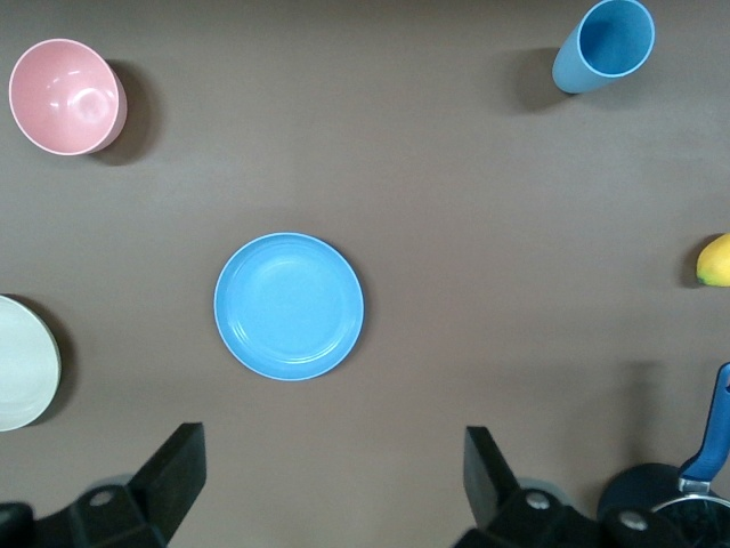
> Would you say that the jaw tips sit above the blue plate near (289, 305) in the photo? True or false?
false
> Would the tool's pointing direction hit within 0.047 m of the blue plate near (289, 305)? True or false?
false
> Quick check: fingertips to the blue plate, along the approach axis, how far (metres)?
0.436
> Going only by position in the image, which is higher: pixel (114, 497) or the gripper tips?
the gripper tips
